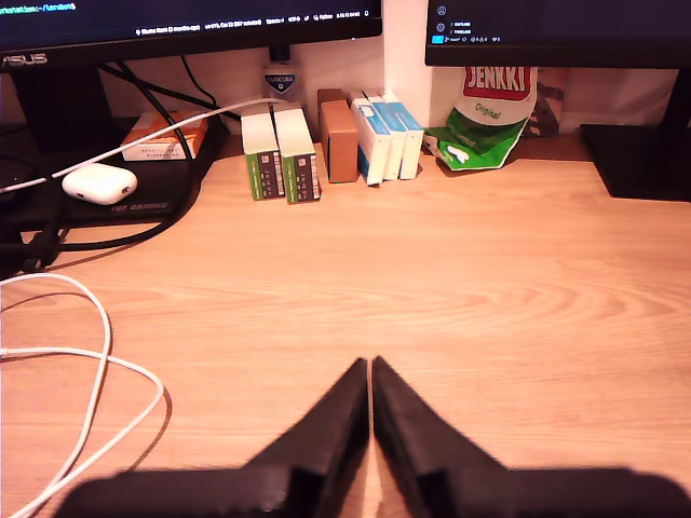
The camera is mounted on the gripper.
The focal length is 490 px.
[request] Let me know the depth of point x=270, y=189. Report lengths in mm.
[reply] 442 mm.
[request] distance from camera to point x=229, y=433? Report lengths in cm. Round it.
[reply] 25 cm.
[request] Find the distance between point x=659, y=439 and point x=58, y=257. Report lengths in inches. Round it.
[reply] 16 in.
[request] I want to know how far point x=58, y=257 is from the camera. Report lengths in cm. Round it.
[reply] 38 cm.
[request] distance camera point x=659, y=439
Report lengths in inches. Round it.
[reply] 10 in.
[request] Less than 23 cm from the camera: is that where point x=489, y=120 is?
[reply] No.
